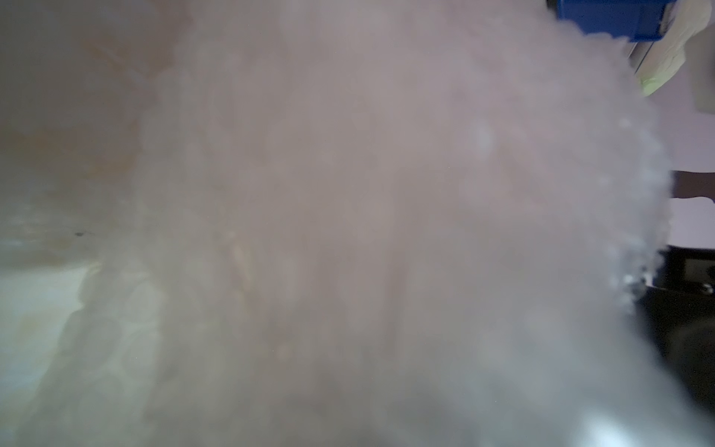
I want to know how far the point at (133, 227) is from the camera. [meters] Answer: Roughly 0.091 meters.
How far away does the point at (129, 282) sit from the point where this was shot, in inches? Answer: Roughly 3.9 inches.
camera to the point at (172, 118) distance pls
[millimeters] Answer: Roughly 83 millimeters.
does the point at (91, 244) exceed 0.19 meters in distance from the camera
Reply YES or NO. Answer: NO.
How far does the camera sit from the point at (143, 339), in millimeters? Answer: Roughly 112 millimeters.
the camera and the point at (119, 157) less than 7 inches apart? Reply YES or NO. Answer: YES.
